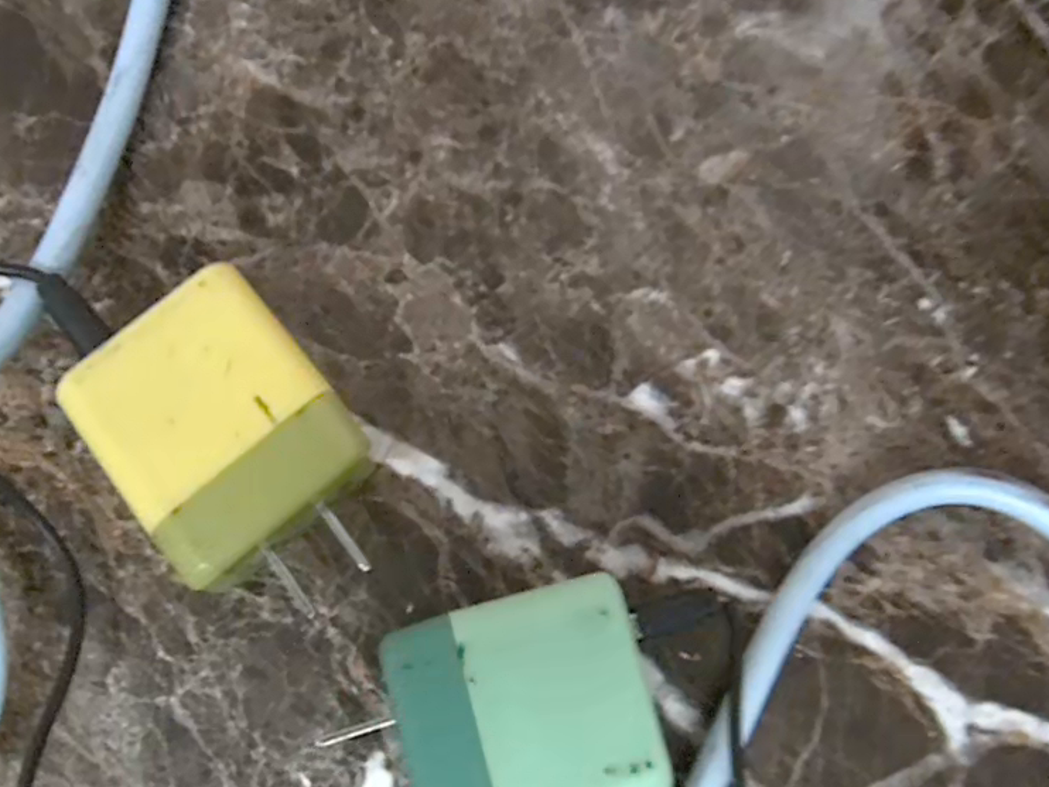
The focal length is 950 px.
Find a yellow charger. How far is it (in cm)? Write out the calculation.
Position in the image: (211, 423)
Edges: (131, 322), (293, 532)
Span in the image = √((293 − 131)² + (532 − 322)²) = 265 px
Actual span ≈ 4.8 cm
Depth = focal length × actual span / span in the image = 950 × 4.8 / 265 = 17.2 cm
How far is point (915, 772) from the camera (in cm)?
19.9
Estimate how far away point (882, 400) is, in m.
0.211
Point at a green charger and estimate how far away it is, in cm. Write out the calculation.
Position in the image: (526, 722)
Edges: (401, 760), (651, 688)
Span in the image = √((651 − 401)² + (760 − 688)²) = 260 px
Actual span ≈ 4.6 cm
Depth = focal length × actual span / span in the image = 950 × 4.6 / 260 = 16.8 cm
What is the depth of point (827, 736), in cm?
19.9
